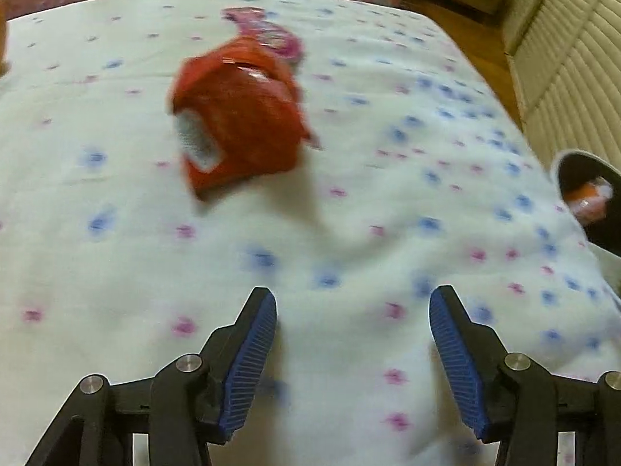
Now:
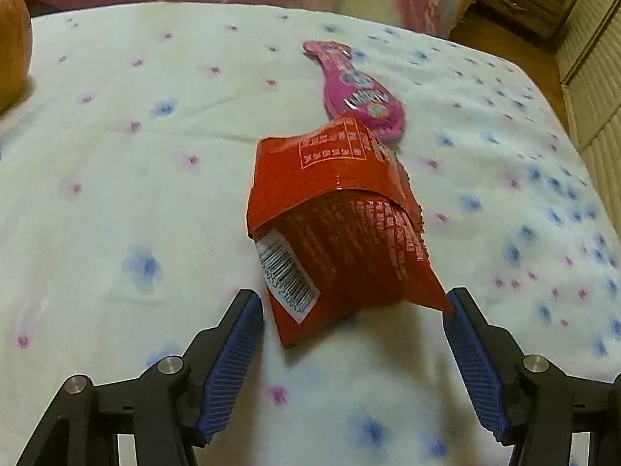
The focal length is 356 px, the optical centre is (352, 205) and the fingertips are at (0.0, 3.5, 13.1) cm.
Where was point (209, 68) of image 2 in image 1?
[149, 35]
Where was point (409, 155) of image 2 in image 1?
[305, 72]
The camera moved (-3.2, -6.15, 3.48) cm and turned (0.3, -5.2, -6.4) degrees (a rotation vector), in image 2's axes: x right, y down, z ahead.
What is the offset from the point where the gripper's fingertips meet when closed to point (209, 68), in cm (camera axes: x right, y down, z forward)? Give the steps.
In image 1: (149, 35)
Lens distortion: too large to triangulate
Estimated depth ~ 20.3 cm
Right of the camera ~ -9.1 cm
Down from the camera ~ -8.8 cm
Offset = (right, down, depth) - fingertips = (-9.1, -8.8, 20.3) - (0.0, 3.5, 13.1) = (-9.1, -12.3, 7.2) cm
Between the fingers? no
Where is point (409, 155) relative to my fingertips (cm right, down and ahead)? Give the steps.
In image 1: (305, 72)
Lens distortion: too large to triangulate
Estimated depth ~ 19.3 cm
Right of the camera = (x - centre x) * depth / focal length = (409 - 352) * 19.3 / 356 = 3.1 cm
Down from the camera = (y - centre y) * depth / focal length = (155 - 205) * 19.3 / 356 = -2.7 cm
Offset = (right, down, depth) - fingertips = (3.1, -2.7, 19.3) - (0.0, 3.5, 13.1) = (3.1, -6.2, 6.2) cm
Between the fingers? no
